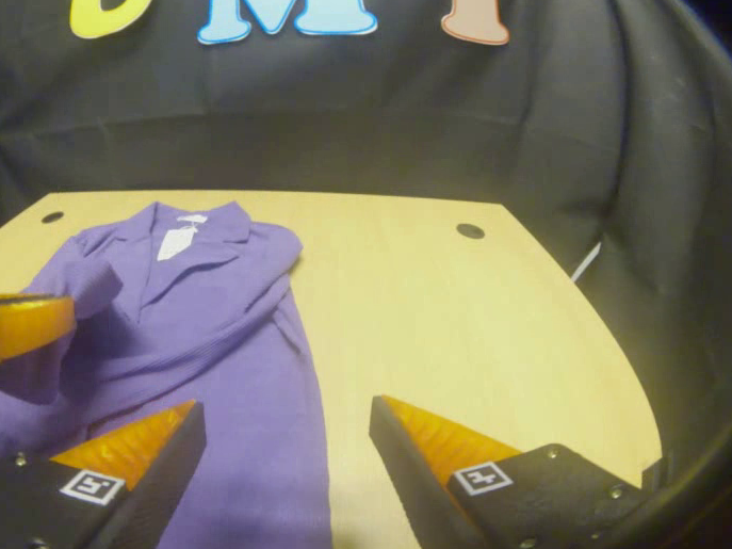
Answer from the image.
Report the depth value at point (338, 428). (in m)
The camera is 0.262 meters from point (338, 428).

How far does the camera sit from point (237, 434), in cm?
23.3 centimeters, roughly.

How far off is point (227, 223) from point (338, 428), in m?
Around 0.386 meters.

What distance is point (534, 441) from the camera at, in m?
The camera is 0.258 meters from point (534, 441).

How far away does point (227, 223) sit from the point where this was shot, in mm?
Close to 494 millimeters.

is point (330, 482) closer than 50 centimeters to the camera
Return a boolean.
true

